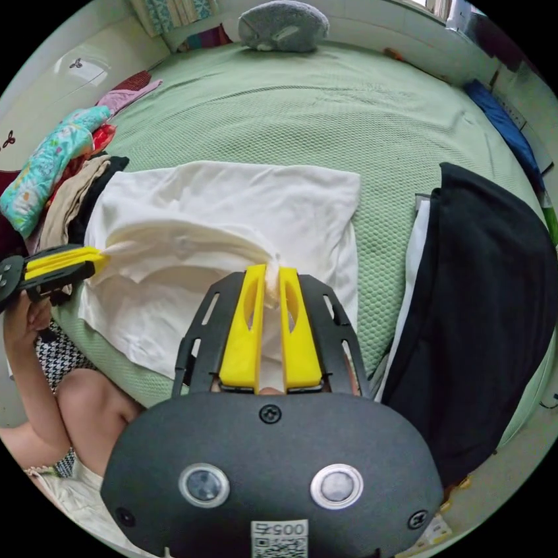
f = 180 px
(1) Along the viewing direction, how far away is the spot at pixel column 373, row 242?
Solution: Looks like 8.1 inches.
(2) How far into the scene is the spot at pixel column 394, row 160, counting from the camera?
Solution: The depth is 8.9 inches.
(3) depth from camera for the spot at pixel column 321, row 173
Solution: I'd estimate 9.1 inches.
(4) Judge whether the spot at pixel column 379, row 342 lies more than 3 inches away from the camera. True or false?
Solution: true
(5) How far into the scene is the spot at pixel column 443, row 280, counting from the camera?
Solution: 4.8 inches from the camera.
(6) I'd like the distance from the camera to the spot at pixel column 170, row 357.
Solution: The spot at pixel column 170, row 357 sits about 8.2 inches away.
